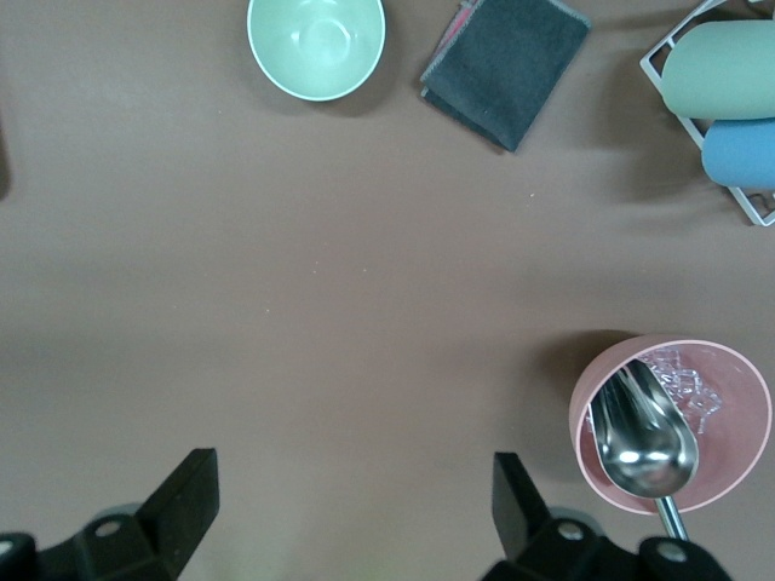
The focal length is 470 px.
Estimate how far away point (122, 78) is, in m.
0.463
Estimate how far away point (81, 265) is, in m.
0.511
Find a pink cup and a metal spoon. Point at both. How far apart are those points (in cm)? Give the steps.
Pink cup: at (734, 446), depth ≈ 50.4 cm
Metal spoon: at (643, 441), depth ≈ 49.1 cm
Difference in the image plane ≈ 10.7 cm
Depth difference = 50.4 − 49.1 = 1.3 cm
Straight-line distance = √(difference in the image plane² + depth difference²) = √(10.7² + 1.3²) = 10.8 cm
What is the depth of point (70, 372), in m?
0.543
